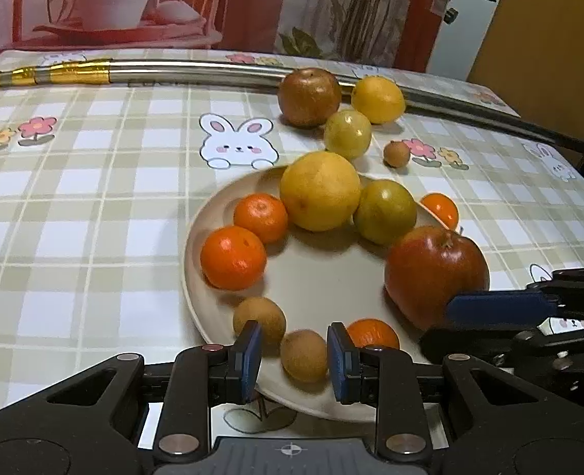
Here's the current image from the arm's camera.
Input: What depth does the camera see point [298, 325] at? Tell me briefly.
Output: 22.4 centimeters from the camera.
Input: What depth does the camera see point [253, 69] at? Tell me briefly.
Output: 41.9 centimeters from the camera.
Input: What depth does the camera see point [489, 52] at? Tell me briefly.
Output: 66.2 centimeters from the camera.
Input: What depth does the camera see point [143, 18] at? Tell me briefly.
Output: 60.2 centimeters from the camera.
Input: What depth does the camera see point [472, 399] at? Tell me briefly.
Output: 7.1 centimeters from the camera.
Input: What depth does the camera see point [310, 337] at? Tell me briefly.
Output: 18.9 centimeters from the camera.
